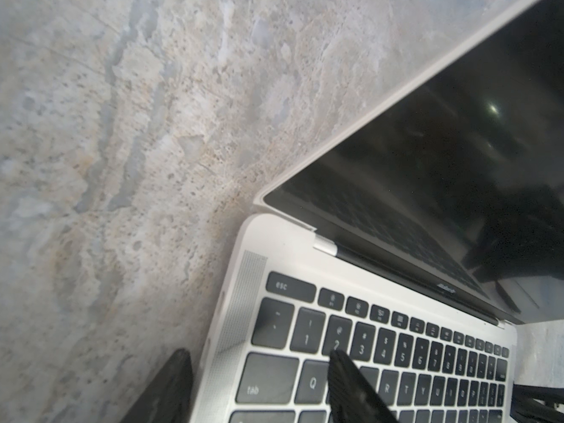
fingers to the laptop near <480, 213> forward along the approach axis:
2.8 centimeters
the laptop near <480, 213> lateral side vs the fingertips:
Right
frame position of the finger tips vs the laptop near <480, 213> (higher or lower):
Lower
